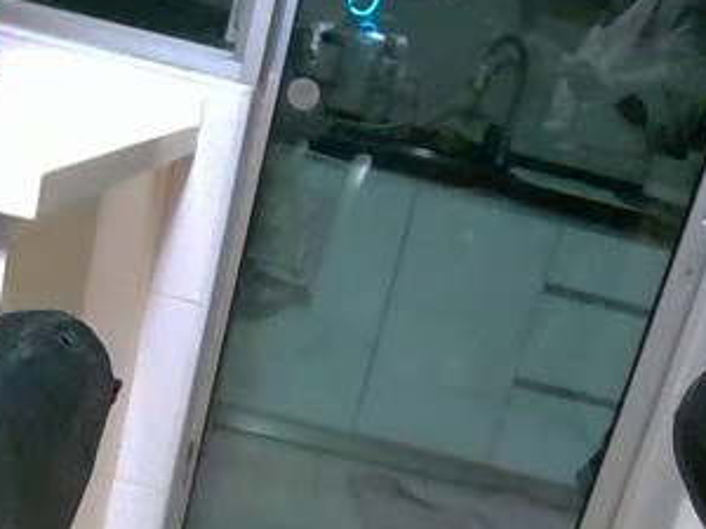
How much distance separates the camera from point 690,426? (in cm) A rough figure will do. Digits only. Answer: 10
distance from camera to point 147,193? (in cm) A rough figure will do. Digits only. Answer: 103
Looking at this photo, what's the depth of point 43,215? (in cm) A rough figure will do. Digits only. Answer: 66
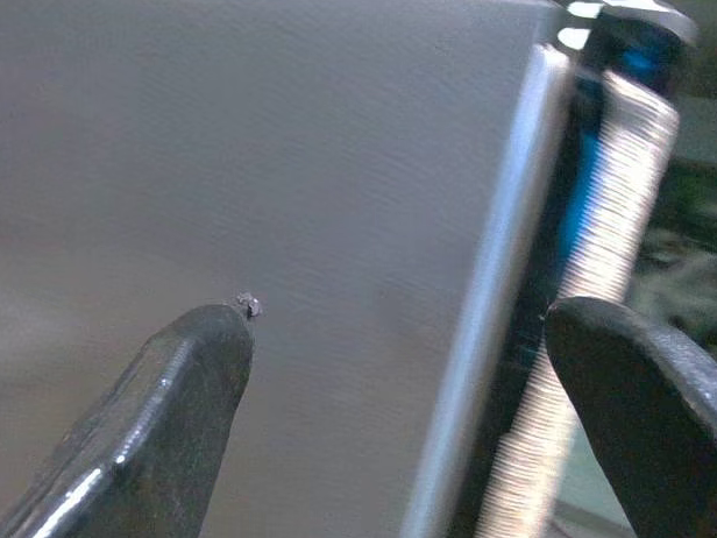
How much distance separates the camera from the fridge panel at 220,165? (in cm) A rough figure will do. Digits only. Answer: 18
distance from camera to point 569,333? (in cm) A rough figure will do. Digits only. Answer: 9
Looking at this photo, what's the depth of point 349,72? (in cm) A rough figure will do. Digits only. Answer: 16
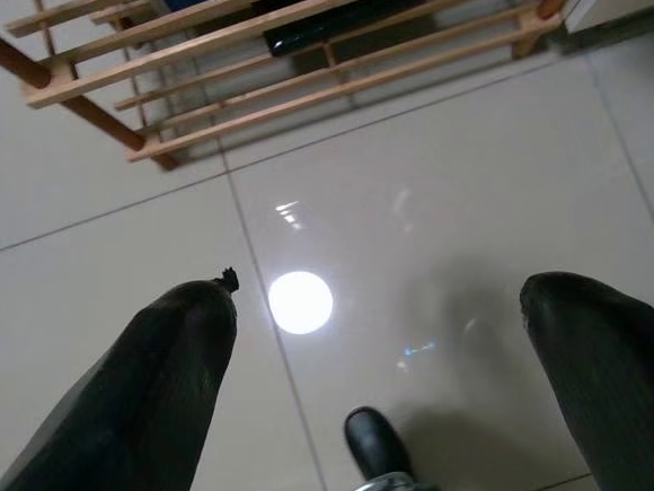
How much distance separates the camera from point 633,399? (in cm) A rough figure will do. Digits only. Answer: 6
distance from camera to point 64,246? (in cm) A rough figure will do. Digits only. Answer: 73
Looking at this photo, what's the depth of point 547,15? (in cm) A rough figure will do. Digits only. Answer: 62
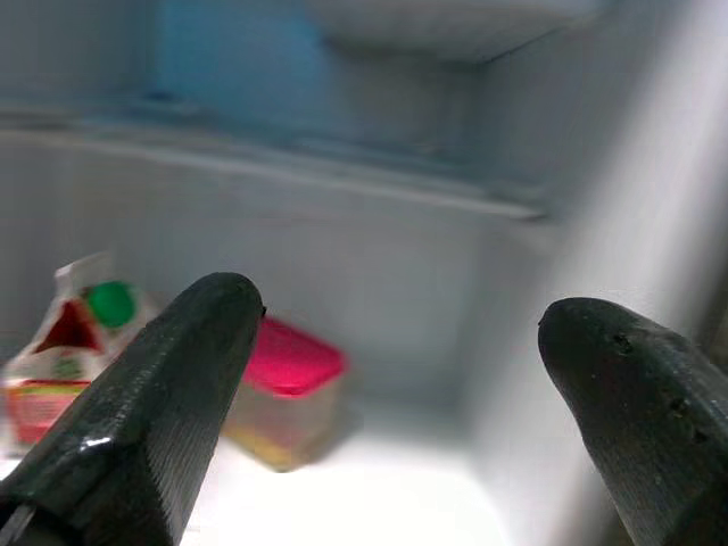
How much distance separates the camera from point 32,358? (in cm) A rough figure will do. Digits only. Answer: 26
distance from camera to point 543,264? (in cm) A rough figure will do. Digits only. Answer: 26
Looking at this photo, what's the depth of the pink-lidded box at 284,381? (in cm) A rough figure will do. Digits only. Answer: 27
